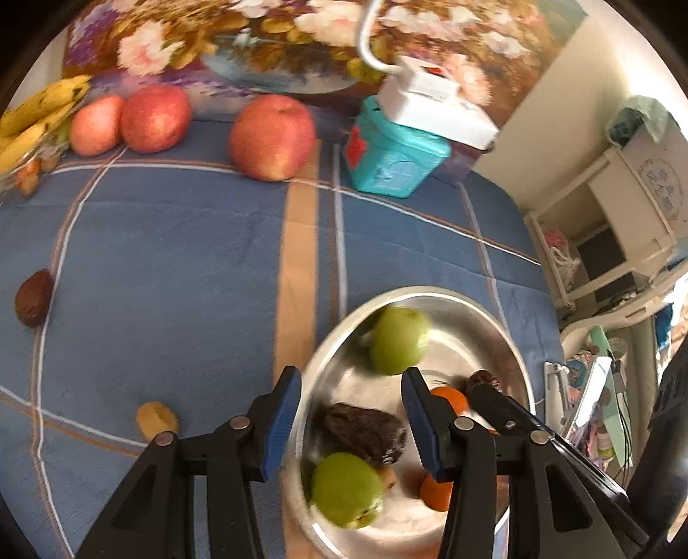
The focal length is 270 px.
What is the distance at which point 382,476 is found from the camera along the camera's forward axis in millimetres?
135

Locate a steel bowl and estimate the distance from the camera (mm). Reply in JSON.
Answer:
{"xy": [450, 296], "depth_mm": 194}

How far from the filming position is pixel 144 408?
0.337ft

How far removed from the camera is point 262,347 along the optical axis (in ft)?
0.507

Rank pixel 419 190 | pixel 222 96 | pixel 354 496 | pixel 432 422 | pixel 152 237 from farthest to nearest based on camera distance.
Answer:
1. pixel 419 190
2. pixel 222 96
3. pixel 152 237
4. pixel 354 496
5. pixel 432 422

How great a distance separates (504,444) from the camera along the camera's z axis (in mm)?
67

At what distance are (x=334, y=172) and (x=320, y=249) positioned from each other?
10.4 centimetres

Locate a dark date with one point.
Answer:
(35,297)

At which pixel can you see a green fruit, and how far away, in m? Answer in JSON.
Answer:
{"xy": [398, 340], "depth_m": 0.155}

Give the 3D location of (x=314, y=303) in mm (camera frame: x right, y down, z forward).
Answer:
(-23, 1, 174)

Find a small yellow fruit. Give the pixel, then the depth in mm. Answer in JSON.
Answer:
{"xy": [157, 419], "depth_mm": 103}

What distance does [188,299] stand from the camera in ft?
0.475

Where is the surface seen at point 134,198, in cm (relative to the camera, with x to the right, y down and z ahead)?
(-17.0, -8.2, 14.7)

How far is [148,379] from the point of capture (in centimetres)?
12.0

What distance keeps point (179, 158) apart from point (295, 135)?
113mm

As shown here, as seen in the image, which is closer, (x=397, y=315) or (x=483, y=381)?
(x=397, y=315)

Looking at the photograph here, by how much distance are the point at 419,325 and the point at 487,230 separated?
0.247 m

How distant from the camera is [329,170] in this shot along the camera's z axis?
239 mm

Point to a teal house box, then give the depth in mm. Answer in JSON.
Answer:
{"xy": [396, 159], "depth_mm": 205}

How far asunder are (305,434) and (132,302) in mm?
137

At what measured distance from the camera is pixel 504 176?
388 mm

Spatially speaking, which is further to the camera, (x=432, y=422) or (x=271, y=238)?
(x=271, y=238)
